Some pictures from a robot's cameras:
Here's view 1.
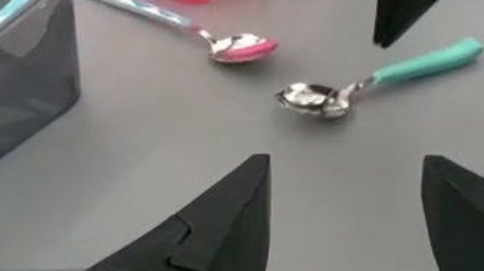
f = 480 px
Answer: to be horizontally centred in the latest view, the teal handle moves left.
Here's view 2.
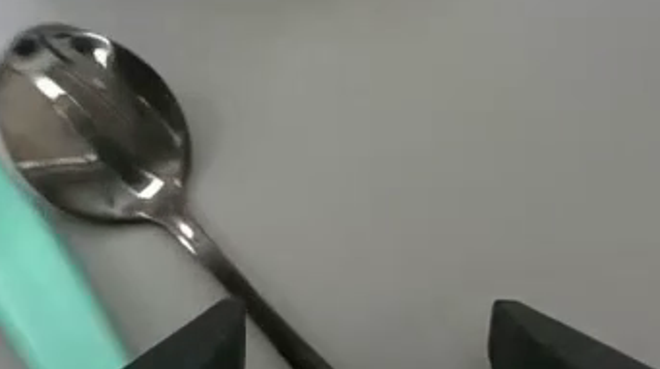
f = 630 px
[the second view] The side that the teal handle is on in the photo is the left.
